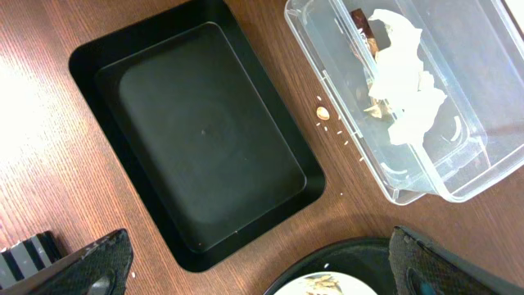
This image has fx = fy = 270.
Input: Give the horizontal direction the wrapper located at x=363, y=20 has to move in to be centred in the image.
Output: left
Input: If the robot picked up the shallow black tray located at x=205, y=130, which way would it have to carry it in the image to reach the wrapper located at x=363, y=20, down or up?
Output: up
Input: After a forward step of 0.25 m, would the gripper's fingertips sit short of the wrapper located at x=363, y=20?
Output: yep
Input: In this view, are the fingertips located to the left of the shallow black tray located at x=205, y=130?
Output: nope
